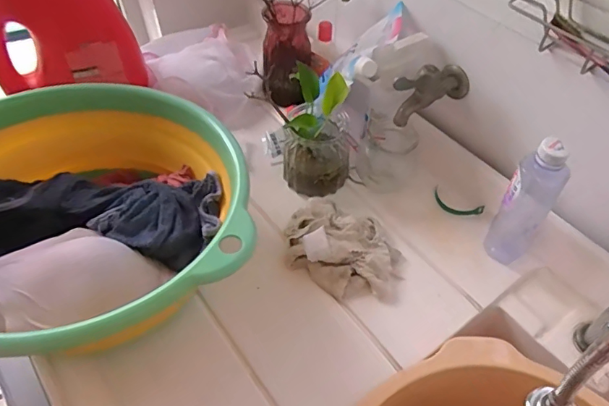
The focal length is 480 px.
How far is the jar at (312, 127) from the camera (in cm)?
66.1
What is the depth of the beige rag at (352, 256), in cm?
61.4
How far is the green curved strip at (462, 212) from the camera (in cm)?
69.6
